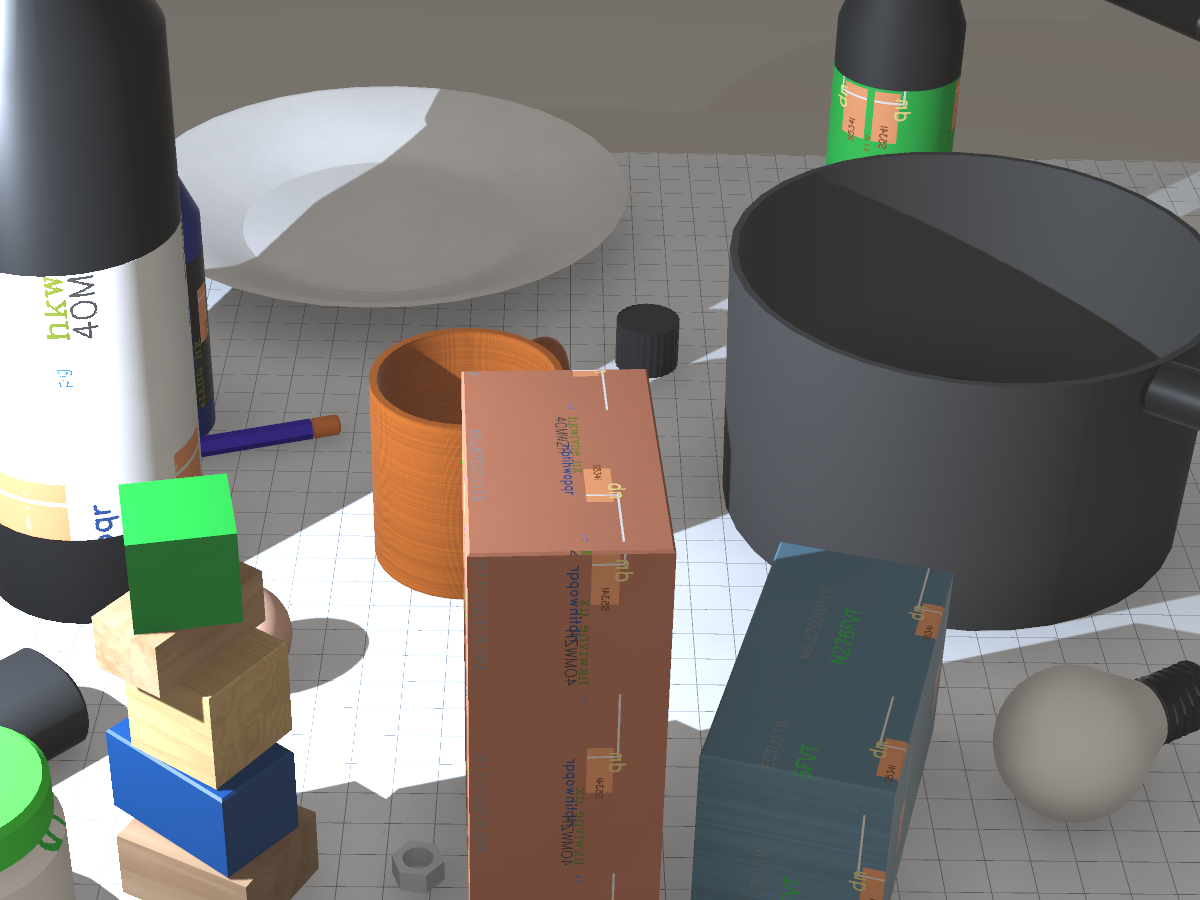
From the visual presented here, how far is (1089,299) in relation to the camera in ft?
3.423

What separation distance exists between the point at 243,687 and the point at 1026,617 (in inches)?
13.30

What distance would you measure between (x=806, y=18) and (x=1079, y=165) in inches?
84.77

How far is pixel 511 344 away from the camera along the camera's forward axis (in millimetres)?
961

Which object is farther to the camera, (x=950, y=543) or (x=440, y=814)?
(x=950, y=543)

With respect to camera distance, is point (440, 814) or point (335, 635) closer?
point (440, 814)

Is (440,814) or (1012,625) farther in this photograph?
(1012,625)

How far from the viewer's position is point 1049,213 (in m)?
1.037

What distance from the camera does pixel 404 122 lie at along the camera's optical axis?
128.5cm

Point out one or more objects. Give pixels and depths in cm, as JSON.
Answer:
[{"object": "bulb", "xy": [1090, 735], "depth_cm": 80.8}, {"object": "cap", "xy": [647, 339], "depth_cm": 108.1}]

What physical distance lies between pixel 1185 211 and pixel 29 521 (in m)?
0.651

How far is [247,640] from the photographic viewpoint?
2.497 feet

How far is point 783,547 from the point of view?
0.853 meters

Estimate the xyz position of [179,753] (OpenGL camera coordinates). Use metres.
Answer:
(-0.135, -0.098, -0.758)

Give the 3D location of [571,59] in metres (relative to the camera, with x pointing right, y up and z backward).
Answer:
(-0.039, 0.539, -3.253)

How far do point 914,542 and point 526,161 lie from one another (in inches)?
16.56

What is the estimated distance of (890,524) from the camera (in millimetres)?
915

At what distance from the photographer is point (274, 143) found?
4.143 feet
